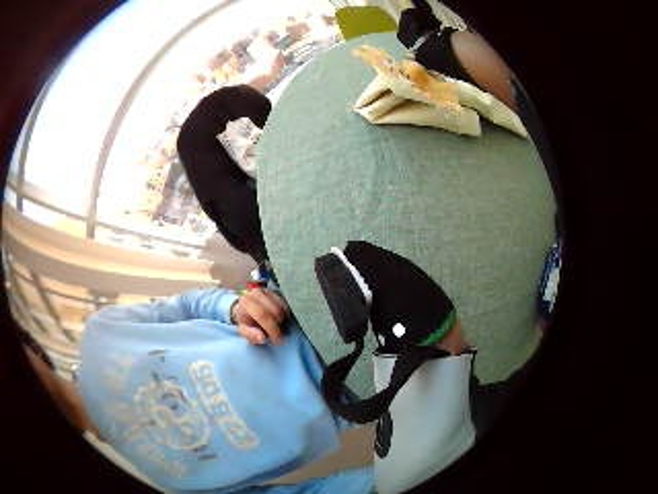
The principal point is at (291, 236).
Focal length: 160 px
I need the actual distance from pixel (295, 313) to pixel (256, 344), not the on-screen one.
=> 115 millimetres
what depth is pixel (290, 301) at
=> 182 millimetres
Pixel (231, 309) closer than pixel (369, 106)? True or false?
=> false
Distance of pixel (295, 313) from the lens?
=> 176 millimetres
